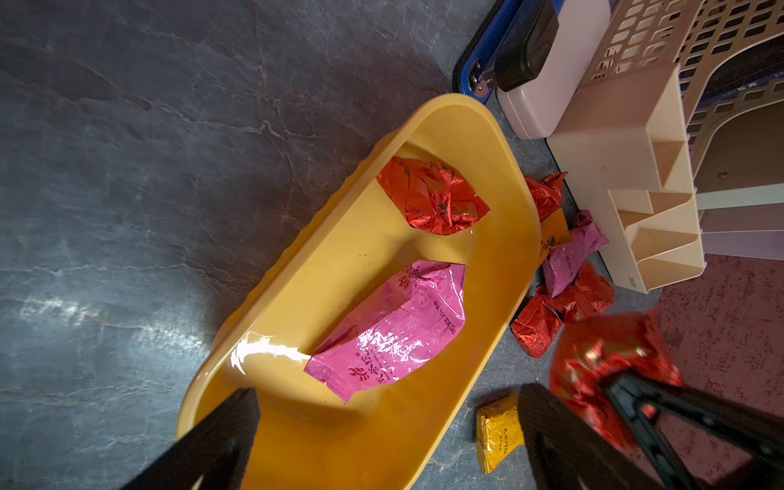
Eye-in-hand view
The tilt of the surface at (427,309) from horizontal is 25°.
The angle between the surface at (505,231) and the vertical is 4°.
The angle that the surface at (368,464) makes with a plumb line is 10°.
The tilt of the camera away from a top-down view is 33°.
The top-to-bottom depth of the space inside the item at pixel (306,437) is 6 cm.
